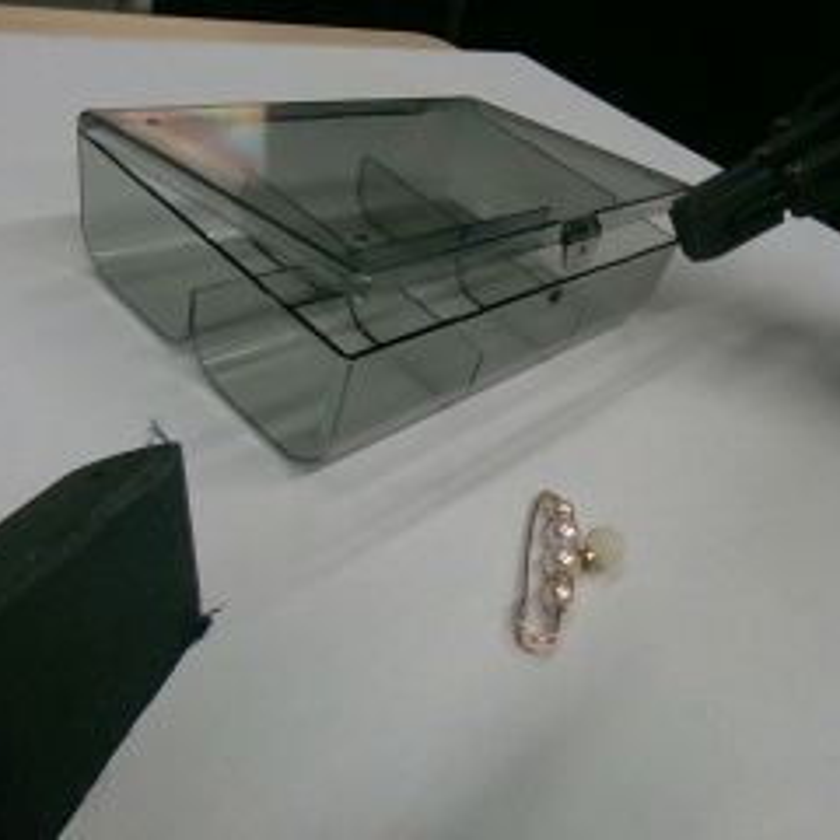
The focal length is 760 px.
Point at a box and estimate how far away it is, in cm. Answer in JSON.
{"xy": [341, 204], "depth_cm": 32.4}
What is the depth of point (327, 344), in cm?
18.4
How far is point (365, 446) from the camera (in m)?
0.23
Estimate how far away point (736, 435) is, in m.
0.30
